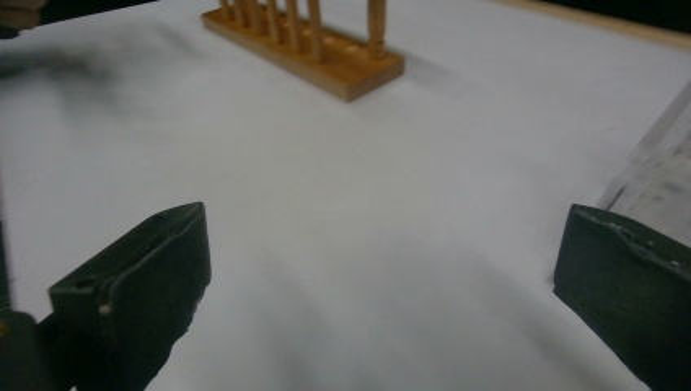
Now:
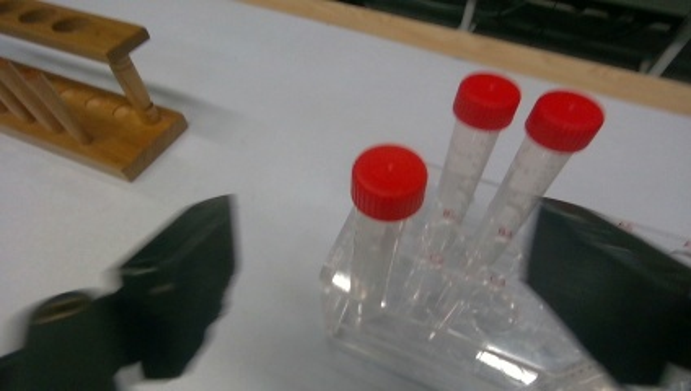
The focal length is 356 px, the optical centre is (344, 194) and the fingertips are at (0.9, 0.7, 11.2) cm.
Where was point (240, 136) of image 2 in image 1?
[456, 89]
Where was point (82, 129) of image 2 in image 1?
[321, 51]
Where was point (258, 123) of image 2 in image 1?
[476, 82]
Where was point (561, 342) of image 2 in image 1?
out of view
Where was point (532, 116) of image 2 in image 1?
out of view
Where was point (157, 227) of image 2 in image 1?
[367, 141]
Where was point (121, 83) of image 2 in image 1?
[370, 11]
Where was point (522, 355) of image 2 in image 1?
out of view
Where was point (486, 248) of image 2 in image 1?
out of view
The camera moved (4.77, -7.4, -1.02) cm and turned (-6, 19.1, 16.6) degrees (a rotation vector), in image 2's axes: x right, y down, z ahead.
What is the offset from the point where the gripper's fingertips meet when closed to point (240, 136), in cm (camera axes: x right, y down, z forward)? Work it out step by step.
In image 1: (456, 89)
Lens distortion: small
Without the rotation = (456, 89) rotated by (6, -19.1, -16.6) degrees = (297, 40)
Shift in y = 40 − 136 = -96 px
Pixels from centre = 40 − 194 = -154 px
Depth = (focal length × move down − pixels from centre × move ahead) / shift = (356 × (-7.4) − (-154) × (-1.02)) / (-96) = (-2634.4 − 157.08) / (-96) = -2791.48 / (-96) = 29.1 cm
Right of the camera = (x − centre x) × depth / focal length = (240 − 344) × 29.1 / 356 = -8.5 cm
Down from the camera = (y − centre y) × depth / focal length = (136 − 194) × 29.1 / 356 = -4.7 cm
From the fingertips = (right, down, depth) − fingertips = (-8.5, -4.7, 29.1) − (0.9, 0.7, 11.2) = (-9.4, -5.4, 17.9) cm
Between the fingers? no
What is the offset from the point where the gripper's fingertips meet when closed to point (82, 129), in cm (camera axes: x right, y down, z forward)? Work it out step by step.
In image 1: (321, 51)
Lens distortion: small
Without the rotation = (321, 51) rotated by (6, -19.1, -16.6) degrees = (137, 21)
Shift in y = 21 − 129 = -108 px
Pixels from centre = 21 − 194 = -173 px
Depth = (focal length × move down − pixels from centre × move ahead) / shift = (356 × (-7.4) − (-173) × (-1.02)) / (-108) = (-2634.4 − 176.46) / (-108) = -2810.86 / (-108) = 26.0 cm
Right of the camera ≈ -19.4 cm
Down from the camera ≈ -4.8 cm
From the fingertips = (right, down, depth) − fingertips = (-19.4, -4.8, 26.0) − (0.9, 0.7, 11.2) = (-20.3, -5.5, 14.8) cm
Between the fingers? no
